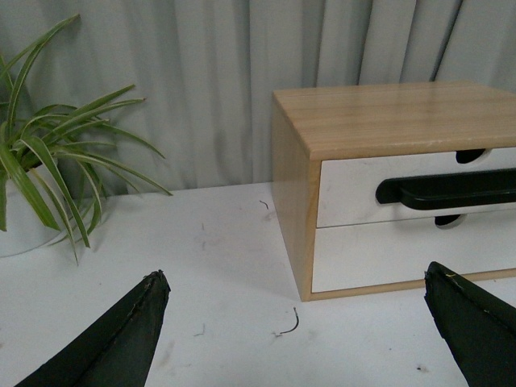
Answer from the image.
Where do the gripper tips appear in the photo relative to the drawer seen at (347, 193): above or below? below
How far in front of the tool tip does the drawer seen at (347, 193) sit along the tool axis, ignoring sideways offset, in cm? 21.1
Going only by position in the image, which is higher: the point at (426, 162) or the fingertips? the point at (426, 162)
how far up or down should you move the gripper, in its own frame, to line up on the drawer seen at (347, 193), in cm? 9.2 down
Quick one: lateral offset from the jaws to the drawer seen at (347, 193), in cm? 8.3 to the right
